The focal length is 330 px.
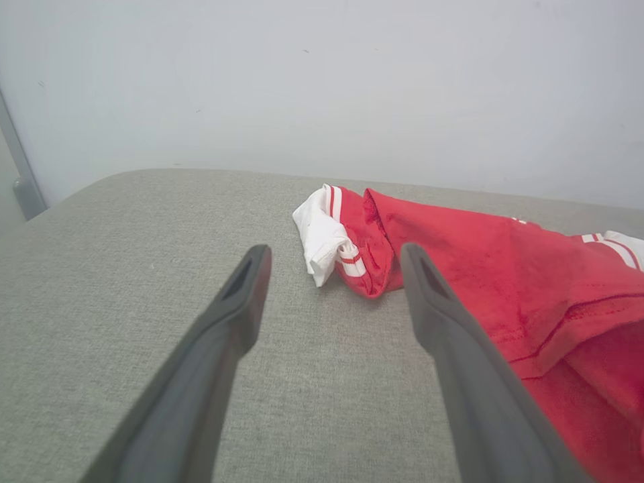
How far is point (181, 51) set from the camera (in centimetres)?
57.3

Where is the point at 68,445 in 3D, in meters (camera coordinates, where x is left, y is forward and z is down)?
(0.138, 0.183, 0.111)

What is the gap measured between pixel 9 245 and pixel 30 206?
52.9 cm

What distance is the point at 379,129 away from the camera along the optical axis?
0.607 metres

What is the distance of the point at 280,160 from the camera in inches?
26.08

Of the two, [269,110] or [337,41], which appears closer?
[337,41]

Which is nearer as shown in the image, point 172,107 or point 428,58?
point 428,58

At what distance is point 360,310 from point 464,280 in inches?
3.24

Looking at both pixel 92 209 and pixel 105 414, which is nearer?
pixel 105 414

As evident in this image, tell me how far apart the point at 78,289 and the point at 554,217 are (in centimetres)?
52.1

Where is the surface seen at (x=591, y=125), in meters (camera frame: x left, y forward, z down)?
(-0.505, 0.558, -0.217)

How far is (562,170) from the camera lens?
610 millimetres

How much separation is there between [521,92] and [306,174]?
426 millimetres

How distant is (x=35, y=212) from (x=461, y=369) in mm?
968

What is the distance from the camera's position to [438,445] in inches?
7.19

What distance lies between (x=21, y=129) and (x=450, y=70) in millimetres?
850

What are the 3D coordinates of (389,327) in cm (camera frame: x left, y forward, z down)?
(-5.1, 24.4, 6.4)

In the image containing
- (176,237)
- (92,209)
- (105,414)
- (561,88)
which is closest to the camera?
(105,414)

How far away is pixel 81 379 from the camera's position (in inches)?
8.35

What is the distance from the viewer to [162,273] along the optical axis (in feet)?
0.947

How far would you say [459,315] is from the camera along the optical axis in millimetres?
74

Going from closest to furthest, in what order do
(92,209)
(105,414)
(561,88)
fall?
(105,414), (92,209), (561,88)

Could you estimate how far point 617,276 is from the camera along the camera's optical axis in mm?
167
